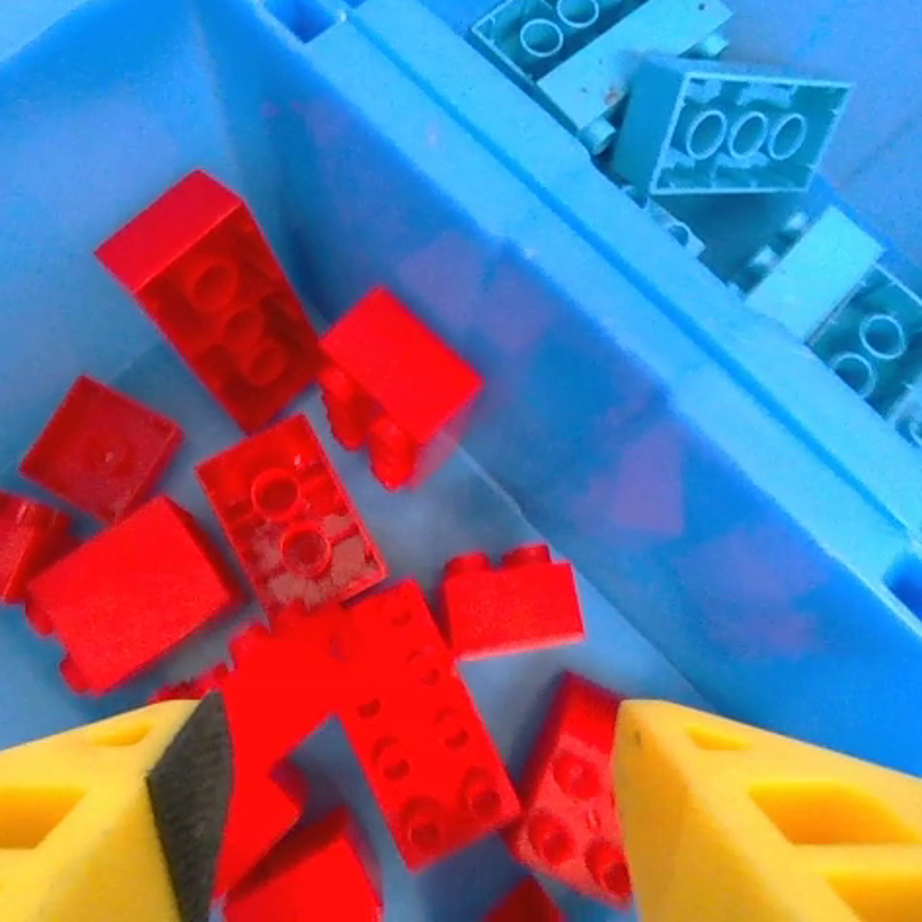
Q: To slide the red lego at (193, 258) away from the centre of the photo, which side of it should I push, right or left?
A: Right
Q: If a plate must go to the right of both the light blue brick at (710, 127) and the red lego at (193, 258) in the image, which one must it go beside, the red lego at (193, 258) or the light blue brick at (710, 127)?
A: The light blue brick
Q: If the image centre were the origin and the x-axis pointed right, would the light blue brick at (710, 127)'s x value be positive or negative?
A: Positive
